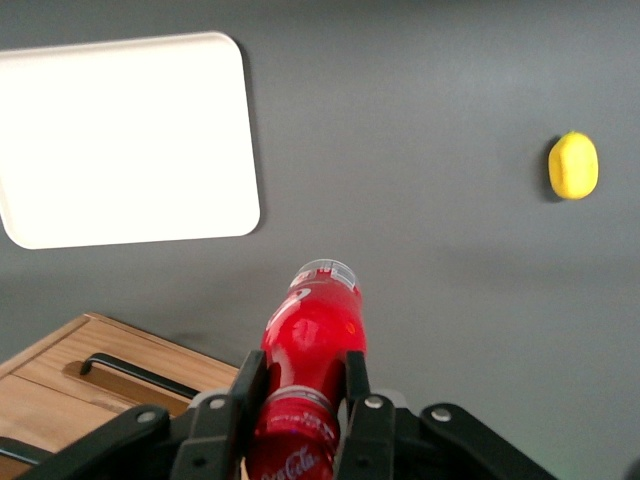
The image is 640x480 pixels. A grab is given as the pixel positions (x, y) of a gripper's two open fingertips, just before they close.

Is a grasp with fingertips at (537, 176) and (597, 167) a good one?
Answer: Yes

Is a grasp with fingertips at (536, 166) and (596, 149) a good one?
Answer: Yes

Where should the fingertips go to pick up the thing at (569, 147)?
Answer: [[534, 175], [600, 161]]

